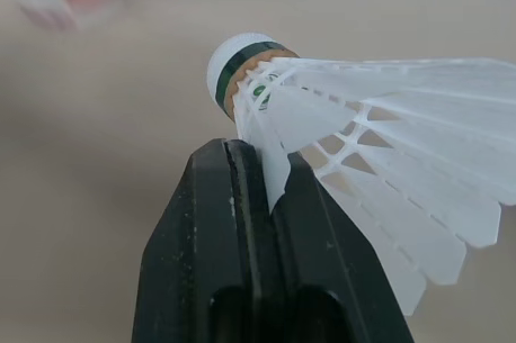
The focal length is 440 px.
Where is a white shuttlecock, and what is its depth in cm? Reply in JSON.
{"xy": [419, 144], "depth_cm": 10.7}
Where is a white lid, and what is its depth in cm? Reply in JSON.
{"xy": [237, 43], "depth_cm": 12.2}
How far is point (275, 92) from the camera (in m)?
0.095
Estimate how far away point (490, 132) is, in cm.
11.1
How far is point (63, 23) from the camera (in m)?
0.277
